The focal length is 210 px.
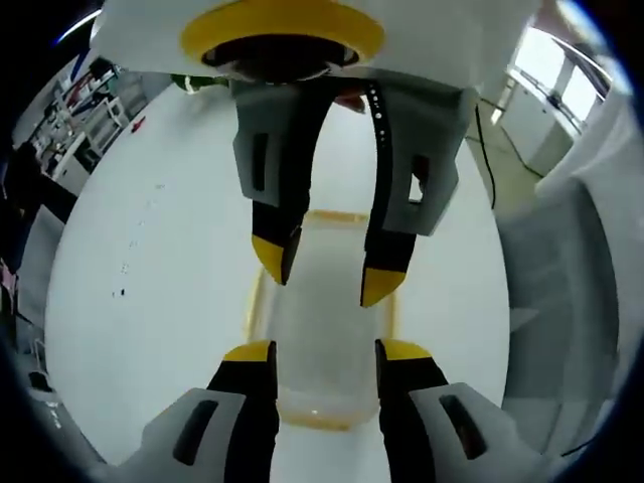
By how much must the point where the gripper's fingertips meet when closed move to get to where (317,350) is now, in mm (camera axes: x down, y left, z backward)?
(64, 8, -81)

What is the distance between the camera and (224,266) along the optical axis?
0.24m

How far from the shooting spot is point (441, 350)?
0.656 feet

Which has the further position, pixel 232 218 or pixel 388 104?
pixel 232 218

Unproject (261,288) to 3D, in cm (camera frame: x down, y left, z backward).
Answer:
(5.3, 7.6, -23.3)

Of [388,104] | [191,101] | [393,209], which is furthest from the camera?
[191,101]

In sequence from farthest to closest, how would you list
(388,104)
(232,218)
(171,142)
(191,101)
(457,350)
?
(191,101)
(171,142)
(232,218)
(457,350)
(388,104)

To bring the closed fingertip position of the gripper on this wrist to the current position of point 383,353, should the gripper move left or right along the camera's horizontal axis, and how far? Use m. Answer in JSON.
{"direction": "right", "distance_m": 0.029}

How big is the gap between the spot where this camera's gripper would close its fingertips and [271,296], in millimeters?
123

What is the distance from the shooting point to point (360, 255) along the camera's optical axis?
0.25 m

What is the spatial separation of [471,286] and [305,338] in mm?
219

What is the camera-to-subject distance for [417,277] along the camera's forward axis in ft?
0.78

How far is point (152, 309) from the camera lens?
0.22m

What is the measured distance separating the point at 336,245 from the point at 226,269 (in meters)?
0.14

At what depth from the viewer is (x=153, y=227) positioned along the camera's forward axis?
10.67 inches

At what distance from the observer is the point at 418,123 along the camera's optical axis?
0.06 m

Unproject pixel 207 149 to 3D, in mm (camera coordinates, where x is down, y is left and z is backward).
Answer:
(-183, 236, -345)

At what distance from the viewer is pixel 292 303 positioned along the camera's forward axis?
8.96 inches

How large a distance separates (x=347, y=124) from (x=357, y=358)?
1.260 feet

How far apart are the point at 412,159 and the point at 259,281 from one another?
21.3 centimetres

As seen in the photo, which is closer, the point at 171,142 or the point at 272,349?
the point at 272,349

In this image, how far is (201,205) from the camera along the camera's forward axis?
0.29 meters

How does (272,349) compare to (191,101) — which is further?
(191,101)

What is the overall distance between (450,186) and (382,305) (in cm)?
17.9

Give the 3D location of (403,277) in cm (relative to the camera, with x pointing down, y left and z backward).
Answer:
(1.9, -4.1, -11.0)

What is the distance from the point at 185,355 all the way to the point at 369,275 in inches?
9.74

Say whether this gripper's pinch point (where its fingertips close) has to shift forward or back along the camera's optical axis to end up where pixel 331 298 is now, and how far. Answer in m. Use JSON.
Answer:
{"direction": "forward", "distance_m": 0.106}
